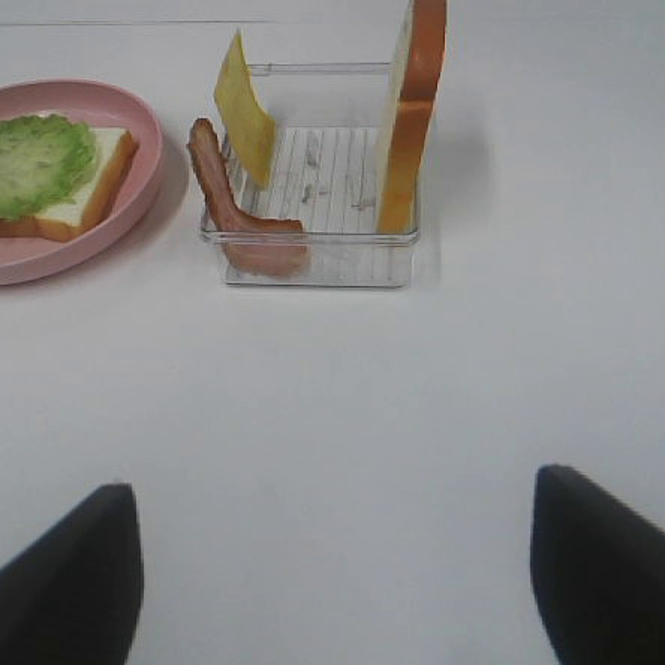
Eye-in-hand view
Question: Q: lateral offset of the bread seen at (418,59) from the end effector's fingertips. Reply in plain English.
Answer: The left/right gap between the gripper fingers and the bread seen at (418,59) measures 54 mm to the right.

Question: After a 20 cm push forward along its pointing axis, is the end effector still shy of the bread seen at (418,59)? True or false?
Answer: true

